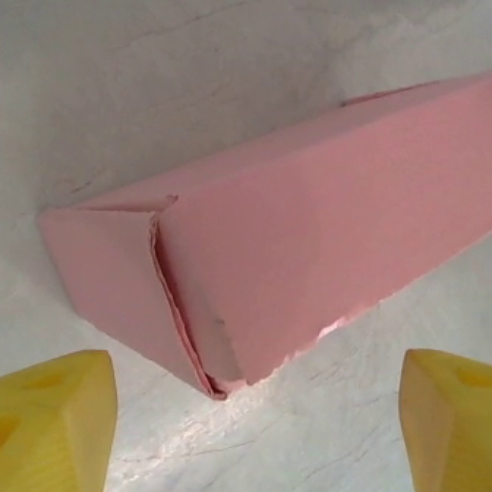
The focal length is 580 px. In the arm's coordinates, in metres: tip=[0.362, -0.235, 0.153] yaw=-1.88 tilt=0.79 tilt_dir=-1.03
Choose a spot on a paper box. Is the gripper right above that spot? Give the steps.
Paper box: at (220, 264)
Spot straight below the gripper: (152, 340)
Error right in the image ≈ 0.006 m
Error up in the image ≈ 0.018 m
Image right, in the arm's axes = (cos(yaw), sin(yaw)) = (cos(-1.88), sin(-1.88)) = (-0.304, -0.953)
Image up, in the arm's axes = (-sin(yaw), cos(yaw)) = (0.953, -0.304)
Move = error right × image right + error up × image up = 0.006 × (-0.304, -0.953) + 0.018 × (0.953, -0.304) = (0.015, -0.011) m
Target = tip + move = (0.362, -0.235) + (0.015, -0.011) = (0.377, -0.246) m
Length of the move = √(0.015² + (-0.011)²) = 0.019 m
Lined up (within 0.02 m)? 0.019 < 0.02, so yes
